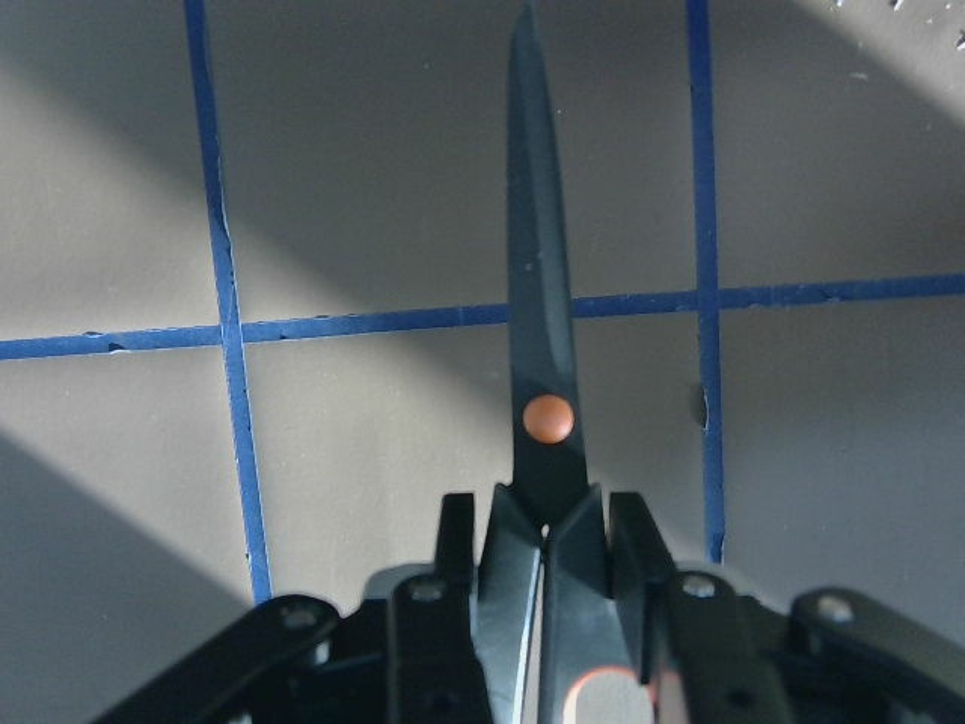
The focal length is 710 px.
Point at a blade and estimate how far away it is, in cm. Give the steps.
Position in the image: (548, 471)
Endpoints: (540, 48), (550, 523)
Apparent size = sqrt((550 - 540)^2 + (523 - 48)^2) = 475 px
Physical size: about 10.2 cm
Depth = focal length * physical size / apparent size = 710 * 10.2 / 475 = 15.2 cm
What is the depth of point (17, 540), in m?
0.371
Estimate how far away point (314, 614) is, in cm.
10.4
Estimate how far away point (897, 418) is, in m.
0.341
